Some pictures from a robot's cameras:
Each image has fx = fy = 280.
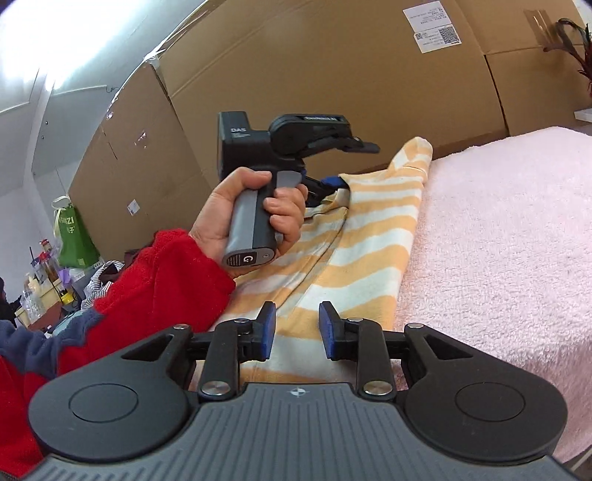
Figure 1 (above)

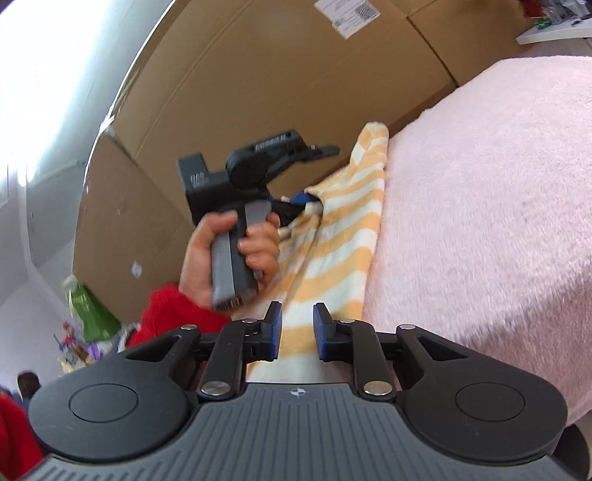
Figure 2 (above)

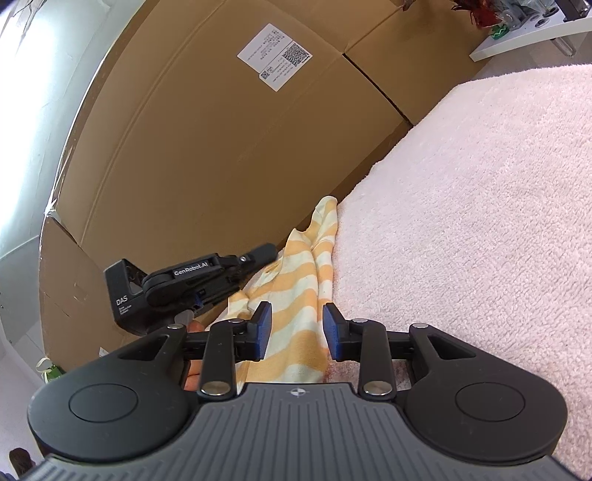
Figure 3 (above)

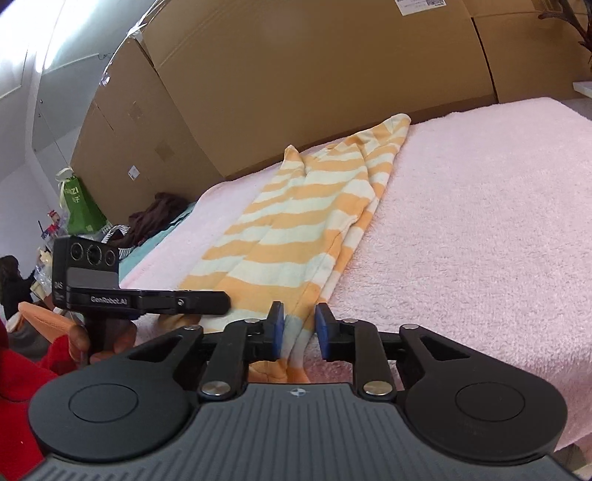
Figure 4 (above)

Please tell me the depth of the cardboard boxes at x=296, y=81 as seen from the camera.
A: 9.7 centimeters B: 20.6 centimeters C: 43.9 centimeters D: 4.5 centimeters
C
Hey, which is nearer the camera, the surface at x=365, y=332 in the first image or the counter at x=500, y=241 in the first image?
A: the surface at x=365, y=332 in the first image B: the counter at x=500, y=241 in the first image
A
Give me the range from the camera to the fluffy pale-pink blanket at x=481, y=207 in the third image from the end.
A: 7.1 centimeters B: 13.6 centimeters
B
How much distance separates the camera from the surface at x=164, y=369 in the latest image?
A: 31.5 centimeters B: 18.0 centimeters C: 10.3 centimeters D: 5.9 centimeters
D
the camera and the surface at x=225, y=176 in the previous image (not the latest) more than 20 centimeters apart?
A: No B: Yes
B
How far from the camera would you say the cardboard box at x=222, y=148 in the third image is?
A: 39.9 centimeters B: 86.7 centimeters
A
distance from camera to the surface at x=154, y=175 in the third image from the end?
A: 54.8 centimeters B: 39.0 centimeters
A
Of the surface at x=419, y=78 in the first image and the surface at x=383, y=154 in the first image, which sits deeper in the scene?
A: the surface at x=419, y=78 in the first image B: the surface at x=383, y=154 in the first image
B
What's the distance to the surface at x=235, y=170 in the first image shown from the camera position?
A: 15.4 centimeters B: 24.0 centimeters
B
